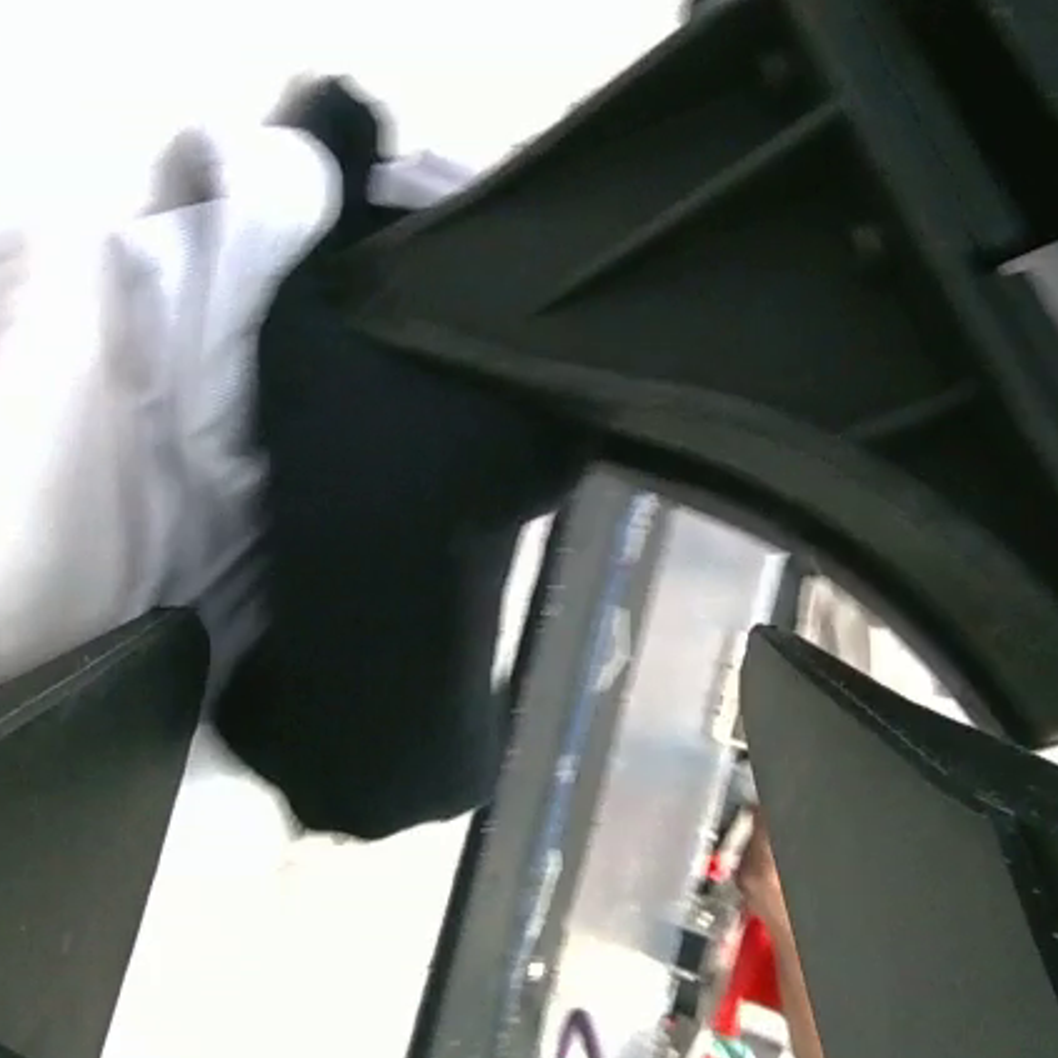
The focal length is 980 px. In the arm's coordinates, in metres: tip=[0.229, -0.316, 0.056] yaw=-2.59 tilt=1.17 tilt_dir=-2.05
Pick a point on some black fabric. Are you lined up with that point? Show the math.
Black fabric: pixel (411, 476)
Where the gripper would land if lowered straight down: (444, 650)
Offset right in the picture ≈ -0.002 m
Offset up in the picture ≈ 0.028 m
Picture right, in the arm's axes = (cos(yaw), sin(yaw)) = (cos(-2.59), sin(-2.59)) = (-0.852, -0.524)
Picture up, in the arm's axes = (-sin(yaw), cos(yaw)) = (0.524, -0.852)
Move = offset right × picture right + offset up × picture up = -0.002 × (-0.852, -0.524) + 0.028 × (0.524, -0.852) = (0.016, -0.023) m
Goal = tip + move = (0.229, -0.316) + (0.016, -0.023) = (0.245, -0.339) m
Distance to move = √(0.016² + (-0.023)²) = 0.028 m
Lined up (within 0.02 m)? 0.028 ≥ 0.02, so no
